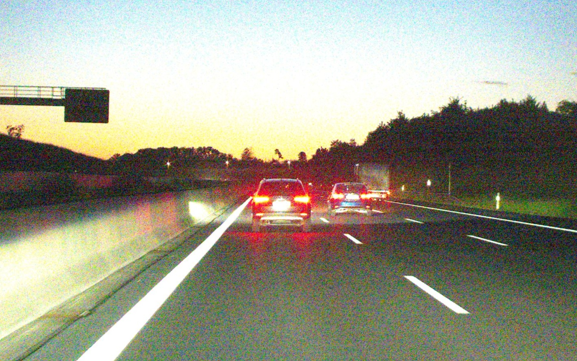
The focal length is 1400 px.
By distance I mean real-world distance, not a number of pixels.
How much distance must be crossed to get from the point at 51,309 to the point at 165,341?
9.39 feet

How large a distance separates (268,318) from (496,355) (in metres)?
3.77

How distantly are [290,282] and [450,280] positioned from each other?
8.32ft

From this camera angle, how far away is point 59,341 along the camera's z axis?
1313 cm

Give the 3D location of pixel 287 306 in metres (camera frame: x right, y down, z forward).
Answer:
(-0.02, 1.51, 16.97)

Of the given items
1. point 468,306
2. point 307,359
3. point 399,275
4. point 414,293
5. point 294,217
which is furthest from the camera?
point 294,217

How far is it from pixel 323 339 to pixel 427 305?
3.92 m

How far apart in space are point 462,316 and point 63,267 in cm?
520

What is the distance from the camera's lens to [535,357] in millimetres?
12150

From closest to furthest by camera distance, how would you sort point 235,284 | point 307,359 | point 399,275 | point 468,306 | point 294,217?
point 307,359
point 468,306
point 235,284
point 399,275
point 294,217

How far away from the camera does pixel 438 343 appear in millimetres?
13266

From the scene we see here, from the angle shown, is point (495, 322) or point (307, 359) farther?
point (495, 322)

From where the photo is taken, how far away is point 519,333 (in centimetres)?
1406

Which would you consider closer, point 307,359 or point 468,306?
point 307,359

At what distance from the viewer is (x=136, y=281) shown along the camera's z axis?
21.2 m

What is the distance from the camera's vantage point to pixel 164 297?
17963mm

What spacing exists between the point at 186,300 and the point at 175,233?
1736cm

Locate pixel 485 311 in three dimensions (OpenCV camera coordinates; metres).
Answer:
(2.31, 1.52, 16.46)

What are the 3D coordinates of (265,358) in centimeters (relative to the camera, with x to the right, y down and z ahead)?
(-20, 153, 1213)

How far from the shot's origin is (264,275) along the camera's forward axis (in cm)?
2228

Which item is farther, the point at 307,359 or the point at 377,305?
the point at 377,305

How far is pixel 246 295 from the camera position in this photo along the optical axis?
60.4ft

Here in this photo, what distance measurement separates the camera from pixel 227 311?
16143 mm
